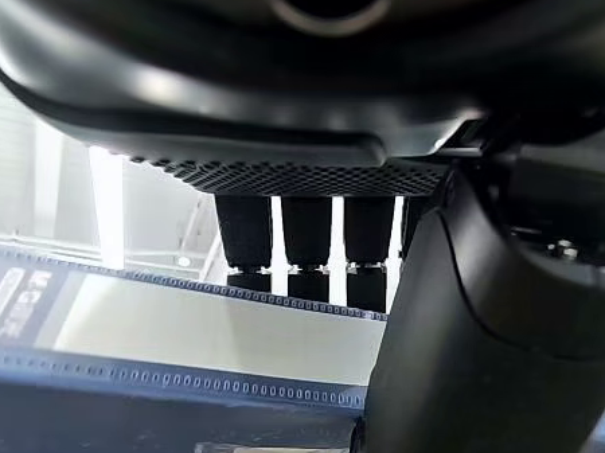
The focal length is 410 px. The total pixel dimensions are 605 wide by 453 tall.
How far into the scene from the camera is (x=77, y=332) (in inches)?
3.83

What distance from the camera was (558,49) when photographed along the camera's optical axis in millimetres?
46

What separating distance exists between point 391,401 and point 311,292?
0.255ft

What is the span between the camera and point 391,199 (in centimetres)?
13.1

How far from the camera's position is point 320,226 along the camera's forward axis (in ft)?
0.444

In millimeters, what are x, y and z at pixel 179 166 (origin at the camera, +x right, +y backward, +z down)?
(-23, -82, -11)

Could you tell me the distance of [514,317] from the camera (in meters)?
0.051

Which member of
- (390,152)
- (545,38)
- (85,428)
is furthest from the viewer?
(85,428)

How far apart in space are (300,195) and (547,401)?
0.077 metres

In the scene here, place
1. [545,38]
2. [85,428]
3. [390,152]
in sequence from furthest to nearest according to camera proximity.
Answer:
1. [85,428]
2. [390,152]
3. [545,38]

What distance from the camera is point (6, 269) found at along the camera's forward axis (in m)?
0.108

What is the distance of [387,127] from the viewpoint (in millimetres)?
57

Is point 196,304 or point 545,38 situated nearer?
point 545,38

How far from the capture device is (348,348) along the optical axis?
4.19 inches

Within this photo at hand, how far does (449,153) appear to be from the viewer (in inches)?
2.56

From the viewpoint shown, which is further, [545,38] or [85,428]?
[85,428]

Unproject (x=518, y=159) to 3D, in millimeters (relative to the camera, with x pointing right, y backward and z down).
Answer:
(28, -52, -9)

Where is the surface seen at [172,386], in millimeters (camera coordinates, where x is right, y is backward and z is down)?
(-29, -92, 36)

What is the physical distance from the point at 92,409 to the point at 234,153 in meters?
0.067

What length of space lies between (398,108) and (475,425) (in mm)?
48

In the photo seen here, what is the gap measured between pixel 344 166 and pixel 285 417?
0.062 metres

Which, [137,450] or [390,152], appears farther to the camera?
[137,450]

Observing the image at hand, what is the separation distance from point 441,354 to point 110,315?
0.267 ft
